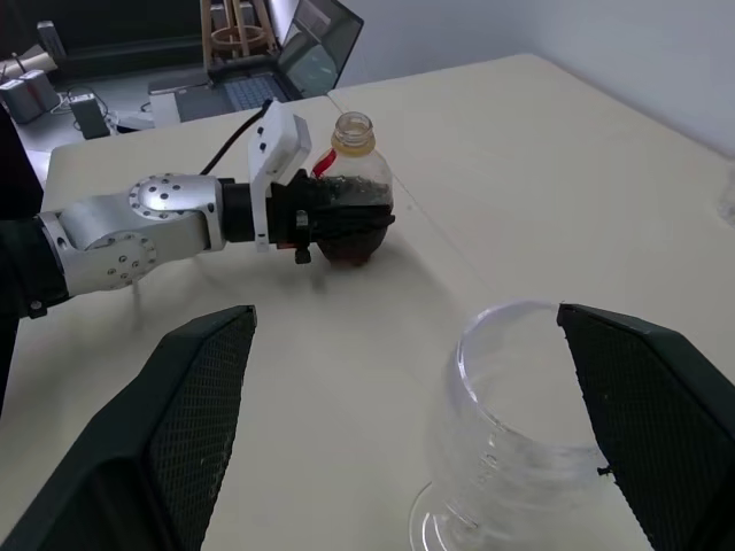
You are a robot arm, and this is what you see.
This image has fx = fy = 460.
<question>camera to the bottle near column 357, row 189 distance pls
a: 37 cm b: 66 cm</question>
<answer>a</answer>
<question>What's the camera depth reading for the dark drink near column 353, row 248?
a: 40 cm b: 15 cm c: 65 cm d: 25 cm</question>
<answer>a</answer>
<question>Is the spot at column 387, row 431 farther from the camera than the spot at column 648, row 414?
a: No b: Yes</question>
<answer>b</answer>
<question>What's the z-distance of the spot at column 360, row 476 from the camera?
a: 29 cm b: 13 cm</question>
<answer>a</answer>
